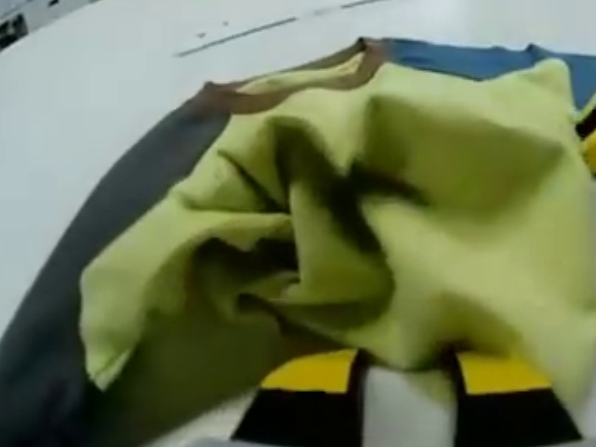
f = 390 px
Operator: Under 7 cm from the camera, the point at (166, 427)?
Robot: no
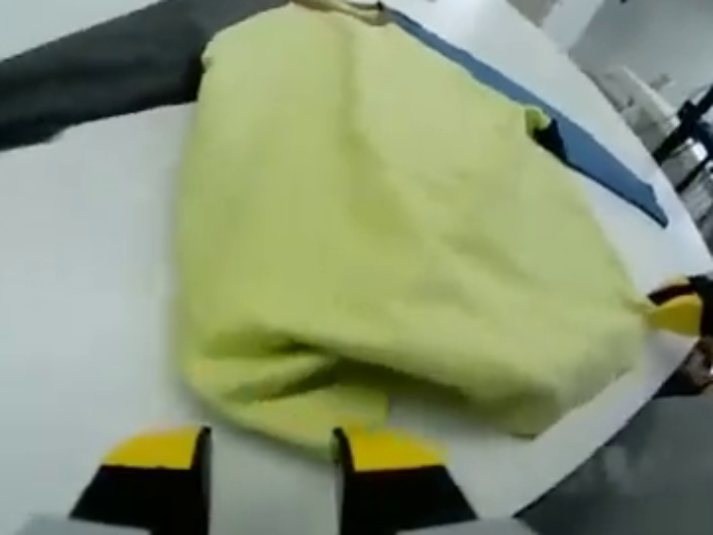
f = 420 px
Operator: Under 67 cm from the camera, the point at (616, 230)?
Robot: yes
